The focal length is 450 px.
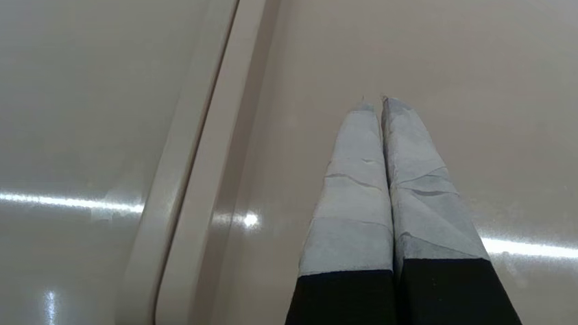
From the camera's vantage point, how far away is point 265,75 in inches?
10.37

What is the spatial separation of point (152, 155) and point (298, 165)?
7.7 centimetres

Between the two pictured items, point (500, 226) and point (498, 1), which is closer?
point (500, 226)

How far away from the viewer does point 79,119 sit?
0.26m

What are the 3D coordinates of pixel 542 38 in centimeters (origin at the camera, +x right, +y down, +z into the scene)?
(15.4, -7.6, 25.2)

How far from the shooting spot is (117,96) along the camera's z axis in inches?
10.36

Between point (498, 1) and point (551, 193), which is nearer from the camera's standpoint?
point (551, 193)

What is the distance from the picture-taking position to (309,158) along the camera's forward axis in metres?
0.24

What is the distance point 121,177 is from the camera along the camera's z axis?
0.790 feet

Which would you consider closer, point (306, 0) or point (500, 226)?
point (500, 226)

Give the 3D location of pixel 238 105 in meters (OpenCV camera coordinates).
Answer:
(-0.026, -0.030, 0.235)

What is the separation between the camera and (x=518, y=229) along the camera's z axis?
20.9 cm

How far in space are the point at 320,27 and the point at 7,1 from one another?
203mm

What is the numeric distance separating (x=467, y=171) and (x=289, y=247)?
9.9 centimetres

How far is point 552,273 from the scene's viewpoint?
0.651 ft

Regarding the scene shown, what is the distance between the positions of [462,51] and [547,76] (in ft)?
0.17

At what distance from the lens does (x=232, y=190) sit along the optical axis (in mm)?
230

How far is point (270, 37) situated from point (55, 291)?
0.570 feet

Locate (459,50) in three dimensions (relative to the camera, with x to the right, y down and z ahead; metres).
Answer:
(0.102, -0.067, 0.255)

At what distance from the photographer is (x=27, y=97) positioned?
269 mm

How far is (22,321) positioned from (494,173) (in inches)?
9.30
